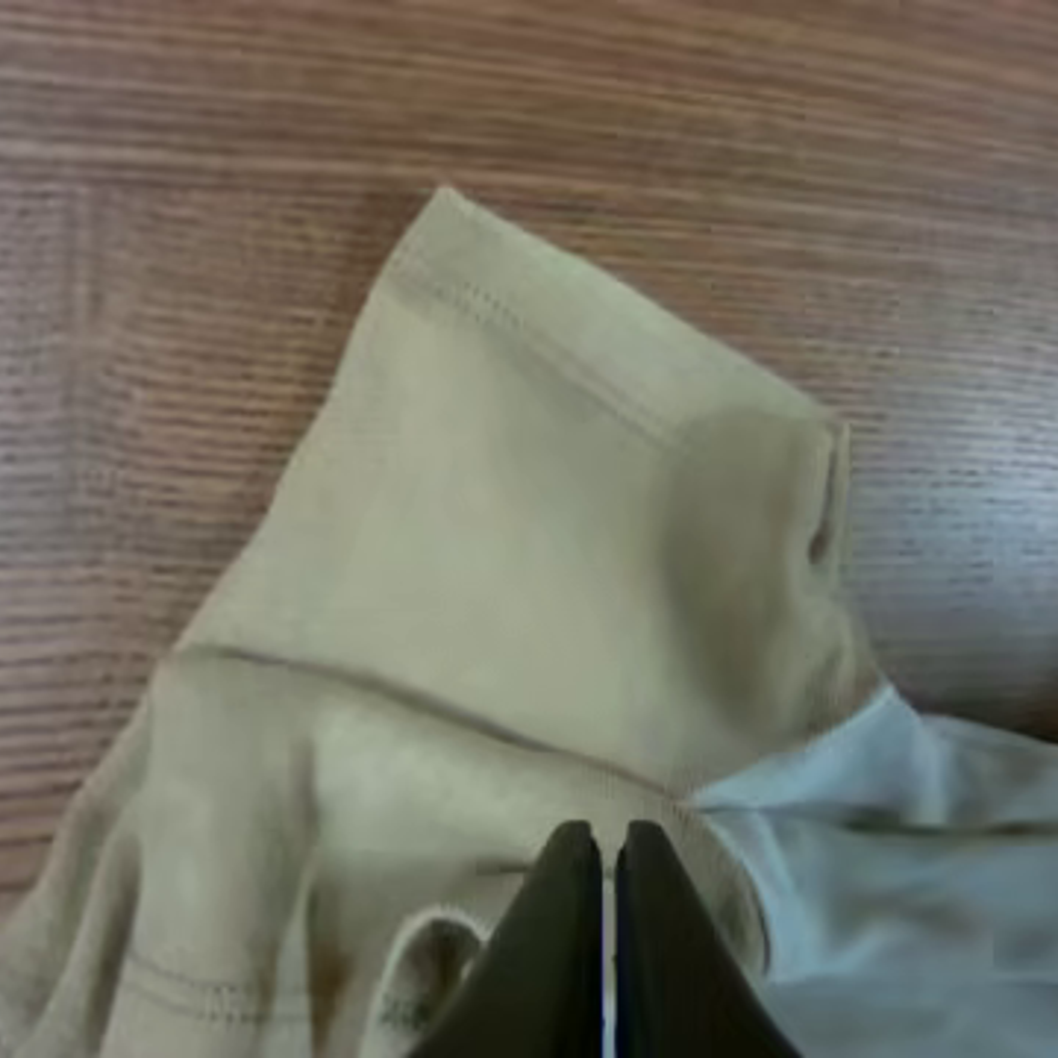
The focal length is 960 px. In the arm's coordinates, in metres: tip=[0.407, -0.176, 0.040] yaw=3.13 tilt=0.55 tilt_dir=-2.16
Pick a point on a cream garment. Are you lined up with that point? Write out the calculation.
Cream garment: at (521, 630)
Where the gripper would land: (512, 757)
Gap right in the image ≈ 0.002 m
Gap up in the image ≈ 0.018 m
Image right, in the arm's axes = (cos(yaw), sin(yaw)) = (cos(3.13), sin(3.13)) = (-1.000, 0.012)
Image up, in the arm's axes = (-sin(yaw), cos(yaw)) = (-0.012, -1.000)
Move = gap right * image right + gap up * image up = 0.002 * (-1.000, 0.012) + 0.018 * (-0.012, -1.000) = (-0.002, -0.018) m
Goal = tip + move = (0.407, -0.176) + (-0.002, -0.018) = (0.405, -0.194) m
Length of the move = sqrt((-0.002)^2 + (-0.018)^2) = 0.018 m
Lined up (within 0.02 m)? 0.018 < 0.02, so yes
